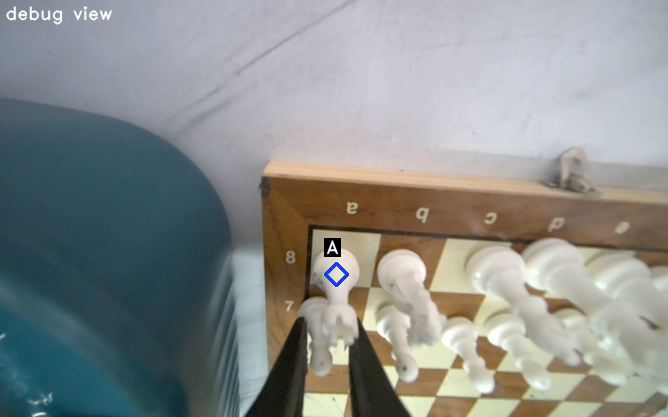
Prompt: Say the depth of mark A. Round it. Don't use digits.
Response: eight centimetres

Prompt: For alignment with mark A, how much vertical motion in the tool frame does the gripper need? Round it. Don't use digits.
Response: up by three centimetres

